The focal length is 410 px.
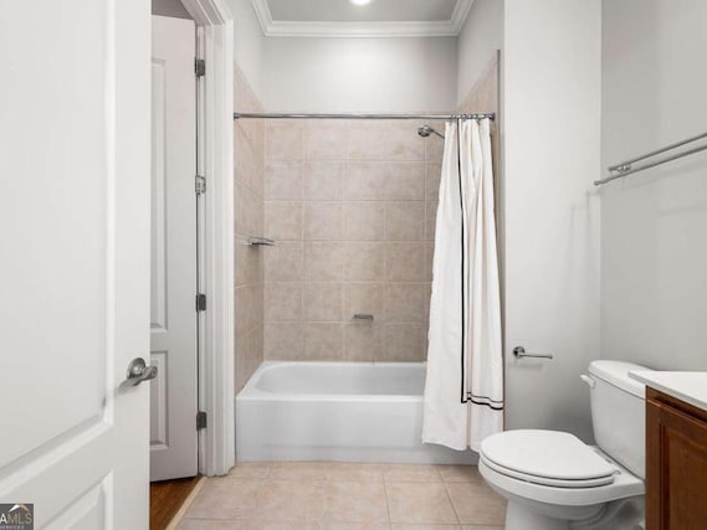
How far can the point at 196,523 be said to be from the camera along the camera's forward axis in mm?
1730

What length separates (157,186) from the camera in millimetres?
1974

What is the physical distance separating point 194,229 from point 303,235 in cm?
104

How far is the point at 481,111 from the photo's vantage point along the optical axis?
7.73ft

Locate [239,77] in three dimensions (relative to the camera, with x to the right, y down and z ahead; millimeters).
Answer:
(-632, -1037, 2274)

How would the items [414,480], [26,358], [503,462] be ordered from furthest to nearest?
[414,480] → [503,462] → [26,358]

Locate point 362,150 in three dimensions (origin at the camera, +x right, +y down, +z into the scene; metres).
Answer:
(0.06, -0.82, 2.97)

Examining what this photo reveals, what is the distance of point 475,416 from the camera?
6.74ft

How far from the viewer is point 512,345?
2012mm

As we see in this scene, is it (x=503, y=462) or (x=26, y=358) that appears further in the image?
(x=503, y=462)

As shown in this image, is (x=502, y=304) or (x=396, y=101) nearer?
(x=502, y=304)

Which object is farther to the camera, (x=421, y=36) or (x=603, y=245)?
(x=421, y=36)

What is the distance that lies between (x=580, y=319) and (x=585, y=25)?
1.41 meters

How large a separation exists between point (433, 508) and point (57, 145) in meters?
1.93

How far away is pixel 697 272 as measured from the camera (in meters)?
1.43

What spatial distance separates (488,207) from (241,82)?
5.01 feet

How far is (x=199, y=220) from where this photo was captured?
203 centimetres

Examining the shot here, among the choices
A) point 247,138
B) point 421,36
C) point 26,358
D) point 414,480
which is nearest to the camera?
point 26,358

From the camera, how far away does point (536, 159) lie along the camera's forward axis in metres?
2.00

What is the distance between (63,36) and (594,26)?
2.22m

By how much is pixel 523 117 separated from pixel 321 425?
1896 millimetres

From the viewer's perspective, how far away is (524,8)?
1.98 meters

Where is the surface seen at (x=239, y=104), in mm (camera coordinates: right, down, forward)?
(-634, -887, 2278)
